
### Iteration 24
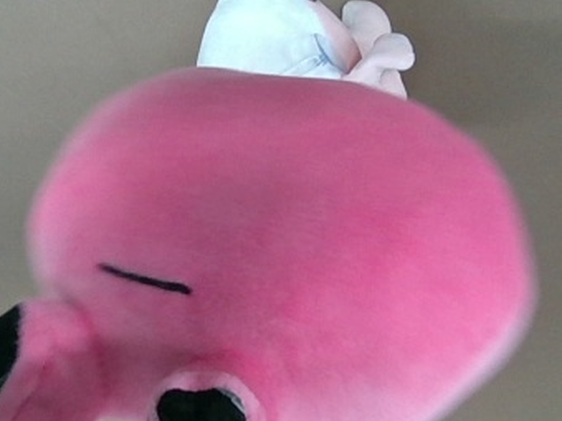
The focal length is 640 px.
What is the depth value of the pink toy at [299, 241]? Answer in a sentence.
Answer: The pink toy at [299, 241] is at a depth of 0.180 m.
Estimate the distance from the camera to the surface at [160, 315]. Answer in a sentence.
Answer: Seen from the camera, the surface at [160, 315] lies at a depth of 0.179 m.

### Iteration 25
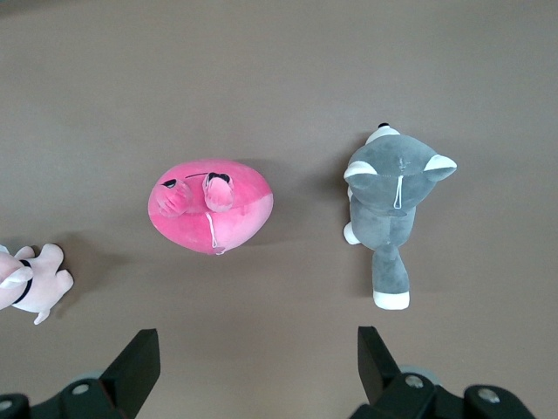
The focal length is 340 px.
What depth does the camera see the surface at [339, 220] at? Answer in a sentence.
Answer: Relative to the camera, the surface at [339, 220] sits at a depth of 0.596 m.
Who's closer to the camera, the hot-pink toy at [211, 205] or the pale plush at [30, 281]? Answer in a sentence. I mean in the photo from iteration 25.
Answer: Between the hot-pink toy at [211, 205] and the pale plush at [30, 281], the one more in the foreground is the hot-pink toy.
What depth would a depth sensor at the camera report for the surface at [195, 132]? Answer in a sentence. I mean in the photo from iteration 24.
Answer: The surface at [195, 132] has a depth from the camera of 0.185 m.
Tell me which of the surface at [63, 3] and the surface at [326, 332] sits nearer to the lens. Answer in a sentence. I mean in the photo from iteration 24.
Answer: Looking at the surface at [63, 3] and the surface at [326, 332], what sits nearer the lens is the surface at [326, 332].
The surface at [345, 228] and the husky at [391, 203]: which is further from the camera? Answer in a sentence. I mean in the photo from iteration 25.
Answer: Comparing how far the surface at [345, 228] and the husky at [391, 203] are from the camera, the farther is the surface at [345, 228].
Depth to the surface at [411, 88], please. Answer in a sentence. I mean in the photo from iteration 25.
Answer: The surface at [411, 88] is at a depth of 0.557 m.
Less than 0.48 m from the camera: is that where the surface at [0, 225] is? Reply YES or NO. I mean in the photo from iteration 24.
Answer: NO
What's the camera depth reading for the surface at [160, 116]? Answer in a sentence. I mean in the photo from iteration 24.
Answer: Judging by eye, the surface at [160, 116] is 0.188 m from the camera.
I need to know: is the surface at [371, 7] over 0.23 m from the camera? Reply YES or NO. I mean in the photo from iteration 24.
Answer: YES
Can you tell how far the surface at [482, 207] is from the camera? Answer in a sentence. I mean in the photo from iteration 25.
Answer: From where the picture was taken, the surface at [482, 207] is about 0.575 m away.
